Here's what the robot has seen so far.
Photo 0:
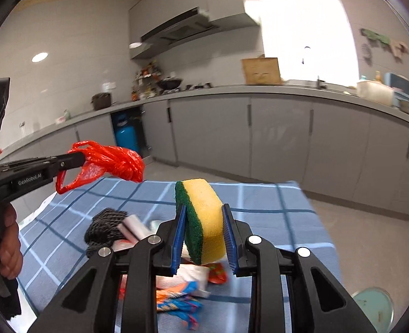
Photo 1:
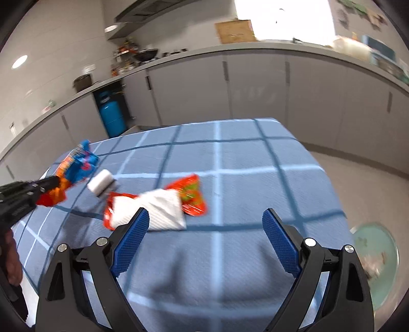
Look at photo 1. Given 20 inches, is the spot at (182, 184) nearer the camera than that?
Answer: Yes
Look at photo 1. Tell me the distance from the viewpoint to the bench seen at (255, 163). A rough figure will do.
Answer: Approx. 11 inches
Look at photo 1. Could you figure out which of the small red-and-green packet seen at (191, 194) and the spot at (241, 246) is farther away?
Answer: The small red-and-green packet seen at (191, 194)
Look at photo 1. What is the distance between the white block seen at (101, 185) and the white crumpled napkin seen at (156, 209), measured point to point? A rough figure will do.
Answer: Approx. 6 inches
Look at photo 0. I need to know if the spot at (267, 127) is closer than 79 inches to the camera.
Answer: Yes
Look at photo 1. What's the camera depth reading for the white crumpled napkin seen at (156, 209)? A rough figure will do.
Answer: Approx. 7 inches
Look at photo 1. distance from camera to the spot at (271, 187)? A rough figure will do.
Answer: Approx. 9 inches
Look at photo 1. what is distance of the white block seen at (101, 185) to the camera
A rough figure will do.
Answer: Approx. 10 inches
